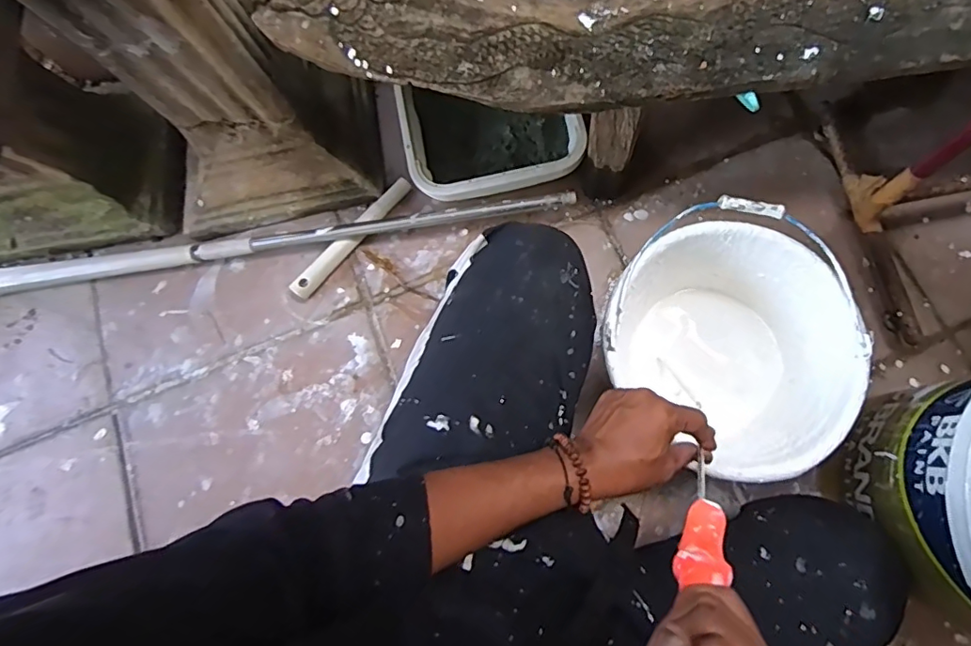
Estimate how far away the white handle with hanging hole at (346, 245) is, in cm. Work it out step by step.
Opposite edges: (408, 182), (294, 296)
Actual size ~ 26.8 cm
Size in the image = sqrt((408 - 294)**2 + (296 - 182)**2) = 161 px
Focal length ~ 530 px
Distance = focal length * actual size / size in the image = 530 * 26.8 / 161 = 88.2 cm
